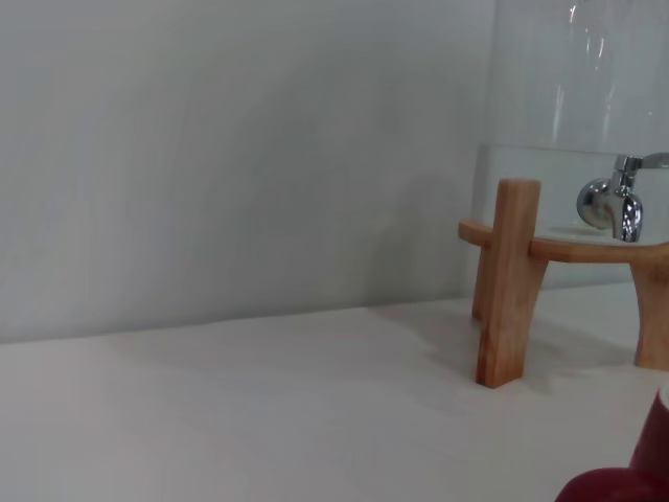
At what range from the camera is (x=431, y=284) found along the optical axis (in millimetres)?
649

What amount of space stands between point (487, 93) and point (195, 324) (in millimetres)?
298

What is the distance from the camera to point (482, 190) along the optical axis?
0.477 m

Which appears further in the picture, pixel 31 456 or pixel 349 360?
pixel 349 360

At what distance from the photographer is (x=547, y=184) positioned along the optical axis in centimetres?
43.4

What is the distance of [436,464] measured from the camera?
32.7cm

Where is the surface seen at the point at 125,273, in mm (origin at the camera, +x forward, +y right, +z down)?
(493, -155, 15)

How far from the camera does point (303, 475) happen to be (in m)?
0.308

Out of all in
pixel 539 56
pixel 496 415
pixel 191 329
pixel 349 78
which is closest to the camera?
pixel 496 415

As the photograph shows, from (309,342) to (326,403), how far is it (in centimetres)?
10.8

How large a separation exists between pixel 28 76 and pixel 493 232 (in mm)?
328

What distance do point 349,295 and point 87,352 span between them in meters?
0.247

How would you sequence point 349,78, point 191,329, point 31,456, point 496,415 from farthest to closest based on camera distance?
point 349,78 → point 191,329 → point 496,415 → point 31,456

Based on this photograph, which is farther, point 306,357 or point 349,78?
point 349,78

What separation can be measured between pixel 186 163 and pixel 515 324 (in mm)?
273

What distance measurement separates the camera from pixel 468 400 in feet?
1.346

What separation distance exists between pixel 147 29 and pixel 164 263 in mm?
174

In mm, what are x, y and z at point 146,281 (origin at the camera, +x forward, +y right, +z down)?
(502, -142, 22)

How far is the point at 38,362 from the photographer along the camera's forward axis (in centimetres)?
42.2

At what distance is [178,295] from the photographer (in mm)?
518

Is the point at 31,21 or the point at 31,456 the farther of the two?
the point at 31,21

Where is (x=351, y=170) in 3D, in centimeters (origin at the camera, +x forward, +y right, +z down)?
(57.3, 2.2, -7.5)

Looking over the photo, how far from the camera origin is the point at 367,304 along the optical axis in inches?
24.19
